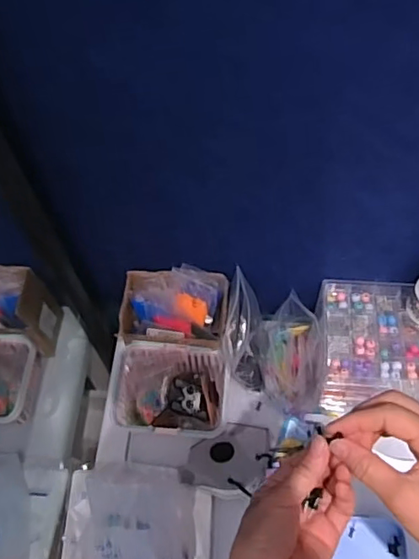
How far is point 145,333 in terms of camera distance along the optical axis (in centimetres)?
77.6

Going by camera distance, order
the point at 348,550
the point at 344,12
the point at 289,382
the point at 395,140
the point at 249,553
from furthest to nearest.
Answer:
1. the point at 289,382
2. the point at 348,550
3. the point at 395,140
4. the point at 344,12
5. the point at 249,553

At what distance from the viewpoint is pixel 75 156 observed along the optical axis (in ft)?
1.936

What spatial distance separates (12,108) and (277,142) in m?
0.256

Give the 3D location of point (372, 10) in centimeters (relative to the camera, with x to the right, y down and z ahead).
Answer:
(12.5, -20.4, 43.9)

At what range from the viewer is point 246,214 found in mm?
668

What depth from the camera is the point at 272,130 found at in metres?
0.549

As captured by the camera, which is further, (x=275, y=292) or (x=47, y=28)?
(x=275, y=292)

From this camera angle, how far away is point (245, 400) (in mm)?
815

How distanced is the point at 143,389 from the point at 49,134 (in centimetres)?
37.7

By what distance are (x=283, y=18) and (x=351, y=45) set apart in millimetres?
63

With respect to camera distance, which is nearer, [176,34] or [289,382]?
[176,34]

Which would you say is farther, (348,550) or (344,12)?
(348,550)

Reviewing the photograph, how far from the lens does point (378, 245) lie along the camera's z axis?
0.687 meters

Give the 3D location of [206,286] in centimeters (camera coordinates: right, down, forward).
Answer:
(-0.3, 1.2, 75.5)

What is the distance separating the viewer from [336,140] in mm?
555

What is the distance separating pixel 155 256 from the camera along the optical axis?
29.49 inches

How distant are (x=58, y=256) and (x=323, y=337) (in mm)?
364

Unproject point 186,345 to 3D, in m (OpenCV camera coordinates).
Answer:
(-0.032, 0.095, 0.766)

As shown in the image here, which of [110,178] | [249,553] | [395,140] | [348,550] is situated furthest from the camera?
[348,550]

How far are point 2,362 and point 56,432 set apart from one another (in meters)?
0.137

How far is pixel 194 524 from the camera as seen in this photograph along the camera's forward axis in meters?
0.720

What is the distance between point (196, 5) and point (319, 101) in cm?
14.1
